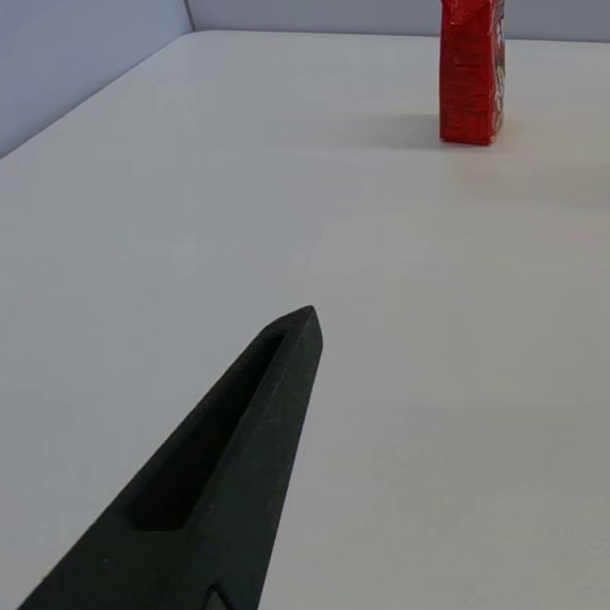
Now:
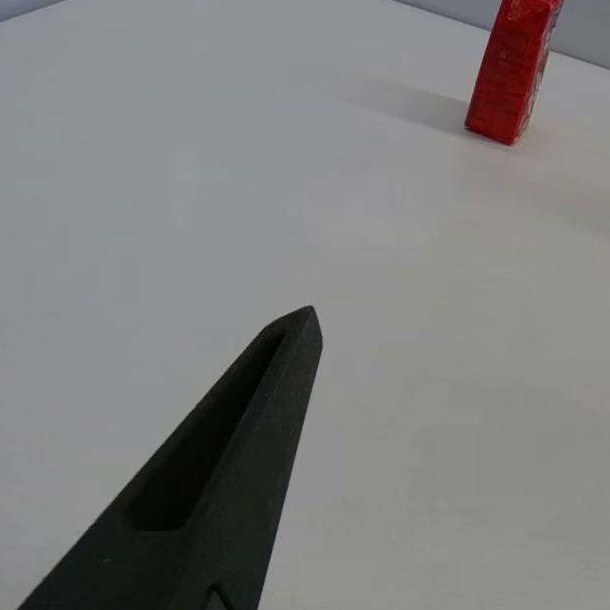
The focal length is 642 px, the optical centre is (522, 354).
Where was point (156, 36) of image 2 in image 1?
[139, 132]
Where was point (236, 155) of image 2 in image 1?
[226, 225]
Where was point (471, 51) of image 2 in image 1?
[430, 63]
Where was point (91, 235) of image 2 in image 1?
[106, 335]
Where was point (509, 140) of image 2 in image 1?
[485, 140]
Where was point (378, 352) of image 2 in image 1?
[385, 382]
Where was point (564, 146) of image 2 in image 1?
[544, 131]
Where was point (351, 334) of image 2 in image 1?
[357, 371]
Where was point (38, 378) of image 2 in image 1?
[76, 479]
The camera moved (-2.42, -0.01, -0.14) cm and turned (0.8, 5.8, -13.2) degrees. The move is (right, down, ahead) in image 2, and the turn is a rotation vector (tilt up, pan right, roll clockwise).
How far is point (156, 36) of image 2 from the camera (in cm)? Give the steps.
In image 1: (139, 132)
Lens distortion: small
Without the rotation = (139, 132) rotated by (-0.8, -5.8, 13.2) degrees = (114, 34)
Disparity in x = 114 − 156 = -42 px
Pixels from centre = 114 − 522 = -408 px
Depth = (focal length × move right − pixels from centre × move ahead) / disparity = (642 × (-2.42) − (-408) × (-0.14)) / (-42) = (-1553.64 − 57.12) / (-42) = -1610.76 / (-42) = 38.4 cm
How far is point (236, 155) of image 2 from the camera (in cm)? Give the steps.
In image 1: (226, 225)
Lens distortion: small
Without the rotation = (226, 225) rotated by (-0.8, -5.8, 13.2) degrees = (184, 153)
Disparity in x = 184 − 236 = -52 px
Pixels from centre = 184 − 522 = -338 px
Depth = (focal length × move right − pixels from centre × move ahead) / disparity = (642 × (-2.42) − (-338) × (-0.14)) / (-52) = (-1553.64 − 47.32) / (-52) = -1600.96 / (-52) = 30.8 cm
